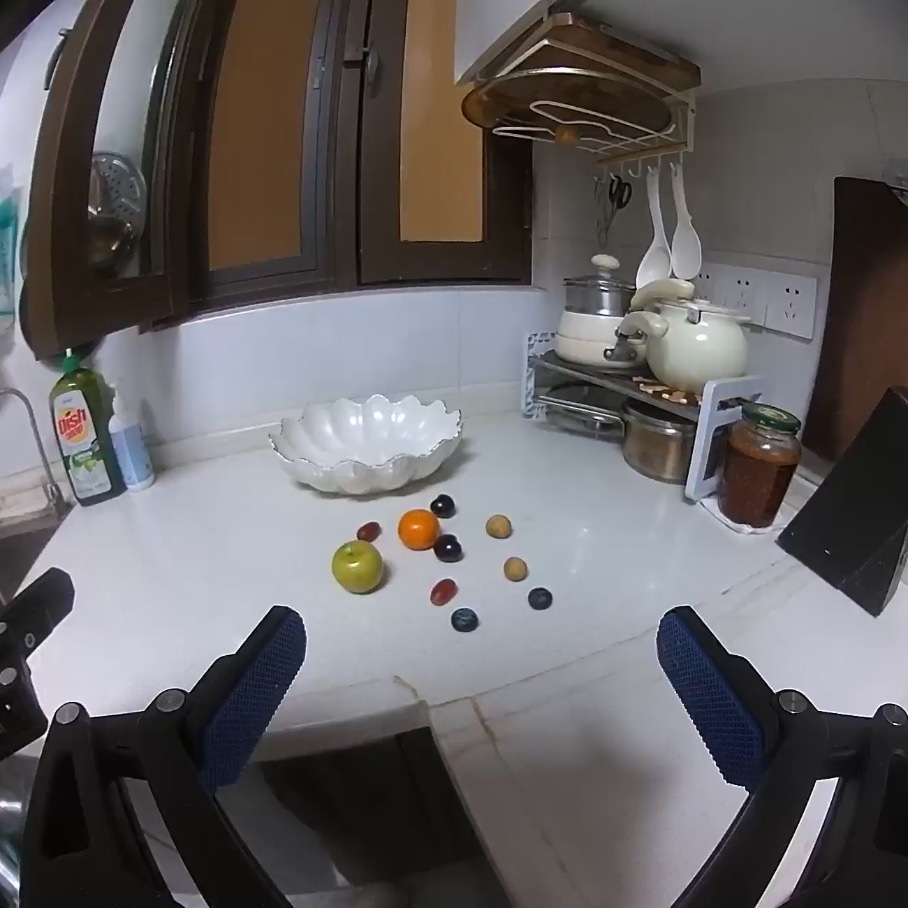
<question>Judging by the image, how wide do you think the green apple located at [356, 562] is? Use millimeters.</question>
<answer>49 mm.</answer>
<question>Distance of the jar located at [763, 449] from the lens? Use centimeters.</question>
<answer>43.0 cm.</answer>
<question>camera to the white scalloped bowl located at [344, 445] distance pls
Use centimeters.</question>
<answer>67.8 cm.</answer>
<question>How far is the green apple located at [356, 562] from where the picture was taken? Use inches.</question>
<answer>14.5 in.</answer>
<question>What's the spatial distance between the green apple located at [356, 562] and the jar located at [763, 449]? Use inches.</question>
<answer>18.2 in.</answer>
